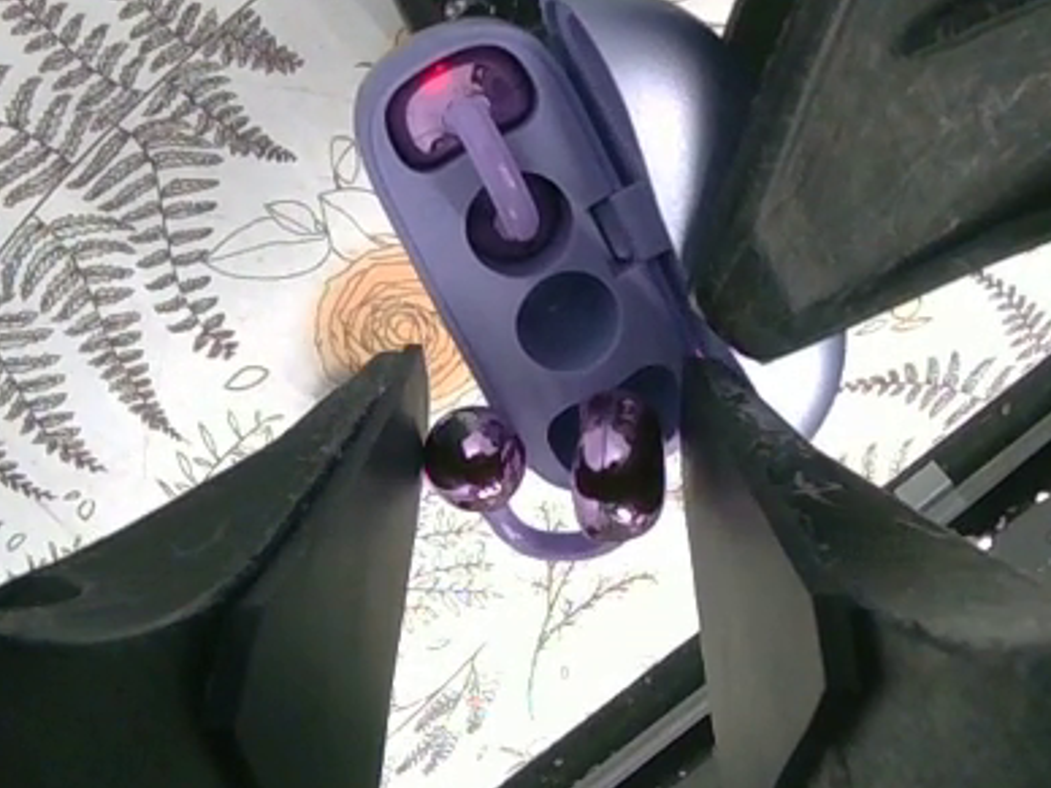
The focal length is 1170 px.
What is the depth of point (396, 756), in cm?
29.0
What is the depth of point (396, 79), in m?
0.136
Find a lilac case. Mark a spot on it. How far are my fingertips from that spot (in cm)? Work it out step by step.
Where the fingertips would meet: at (549, 378), depth ~ 14.9 cm
Lilac case: at (564, 320), depth ~ 14.4 cm
Forward = object depth - fingertip depth = 14.4 - 14.9 = -0.5 cm
Right of the fingertips ~ 0.2 cm
Down from the fingertips ~ -0.8 cm
Total distance = sqrt(forward**2 + right**2 + down**2) = sqrt((-0.5)**2 + 0.2**2 + (-0.8)**2) = 1.0 cm
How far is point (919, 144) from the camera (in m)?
0.114
